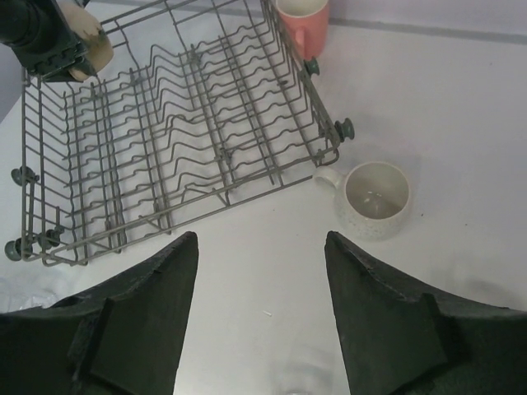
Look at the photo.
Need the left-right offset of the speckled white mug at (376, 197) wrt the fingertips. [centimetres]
That's 16.0 cm right.

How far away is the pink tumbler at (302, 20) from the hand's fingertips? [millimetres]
445 mm away.

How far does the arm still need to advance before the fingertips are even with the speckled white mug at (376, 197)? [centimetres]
About 20.3 cm.

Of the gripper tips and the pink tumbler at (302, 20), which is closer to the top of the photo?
The pink tumbler at (302, 20) is closer to the top edge than the gripper tips.

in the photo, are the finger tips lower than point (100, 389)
No.

